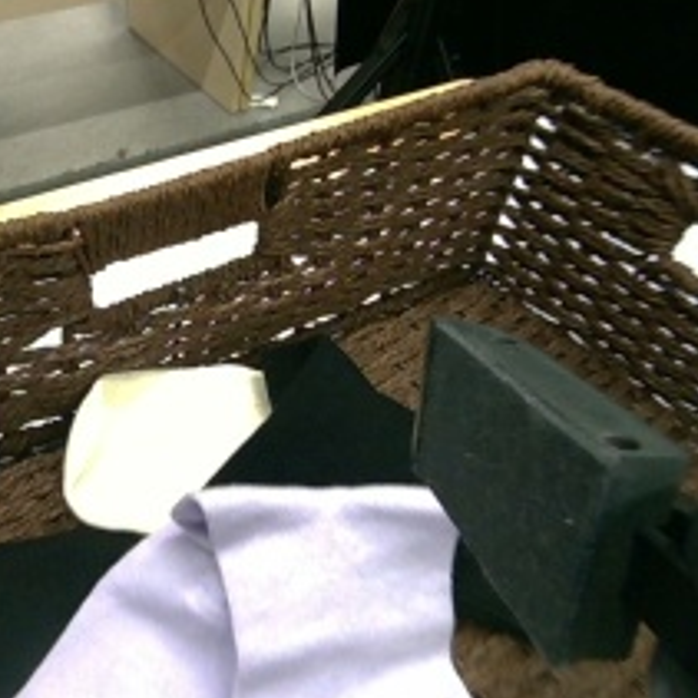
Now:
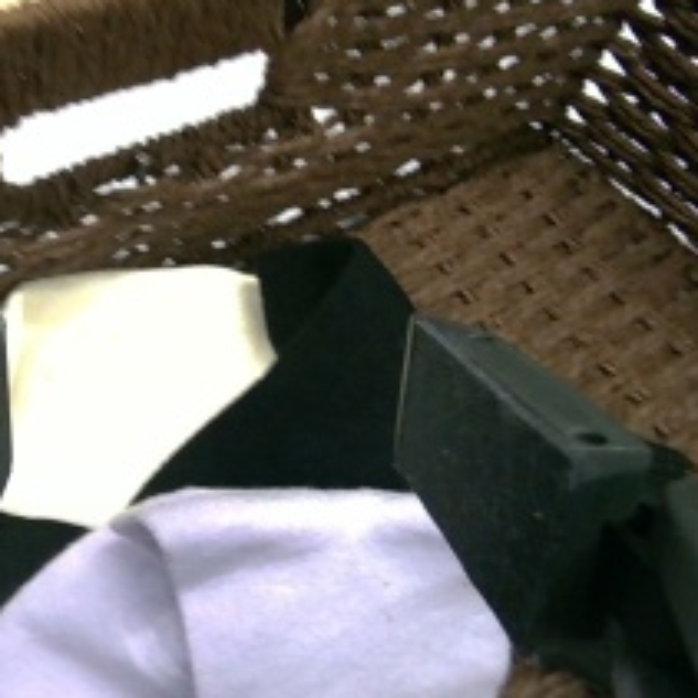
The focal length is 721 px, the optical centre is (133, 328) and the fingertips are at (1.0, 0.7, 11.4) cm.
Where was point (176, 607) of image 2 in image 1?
[216, 562]
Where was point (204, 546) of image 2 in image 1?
[231, 515]
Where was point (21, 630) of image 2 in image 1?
[110, 597]
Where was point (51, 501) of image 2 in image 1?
[123, 516]
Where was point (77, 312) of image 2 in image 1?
[139, 395]
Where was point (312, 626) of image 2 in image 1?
[306, 575]
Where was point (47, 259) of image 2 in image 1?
[119, 357]
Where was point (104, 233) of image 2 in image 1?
[156, 340]
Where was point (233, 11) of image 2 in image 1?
[233, 198]
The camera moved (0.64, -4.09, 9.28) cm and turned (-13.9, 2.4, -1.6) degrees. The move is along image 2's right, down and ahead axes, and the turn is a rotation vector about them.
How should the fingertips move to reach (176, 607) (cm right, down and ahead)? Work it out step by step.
In image 1: (216, 562)
Lens distortion: small
With the camera's turn undone = (216, 562) rotated by (13.9, -2.4, 1.6) degrees = (178, 381)
Shift in y = 381 - 607 = -226 px
Pixels from centre = 381 - 328 = 53 px
Depth = (focal length * move down - pixels from centre * move ahead) / shift = (721 * (-4.09) - 53 * 9.28) / (-226) = (-2948.89 - 491.84) / (-226) = -3440.73 / (-226) = 15.2 cm
Right of the camera = (x - centre x) * depth / focal length = (176 - 133) * 15.2 / 721 = 0.9 cm
Down from the camera = (y - centre y) * depth / focal length = (607 - 328) * 15.2 / 721 = 5.9 cm
Offset = (right, down, depth) - fingertips = (0.9, 5.9, 15.2) - (1.0, 0.7, 11.4) = (-0.1, 5.2, 3.8) cm
Between the fingers? no
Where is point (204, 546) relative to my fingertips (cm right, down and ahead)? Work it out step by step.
In image 1: (231, 515)
Lens distortion: small
With the camera's turn undone = (231, 515) rotated by (13.9, -2.4, 1.6) degrees = (195, 338)
Shift in y = 338 - 546 = -208 px
Pixels from centre = 338 - 328 = 10 px
Depth = (focal length * move down - pixels from centre * move ahead) / shift = (721 * (-4.09) - 10 * 9.28) / (-208) = (-2948.89 - 92.8) / (-208) = -3041.69 / (-208) = 14.6 cm
Right of the camera = (x - centre x) * depth / focal length = (204 - 133) * 14.6 / 721 = 1.4 cm
Down from the camera = (y - centre y) * depth / focal length = (546 - 328) * 14.6 / 721 = 4.4 cm
Offset = (right, down, depth) - fingertips = (1.4, 4.4, 14.6) - (1.0, 0.7, 11.4) = (0.4, 3.7, 3.2) cm
Between the fingers? no
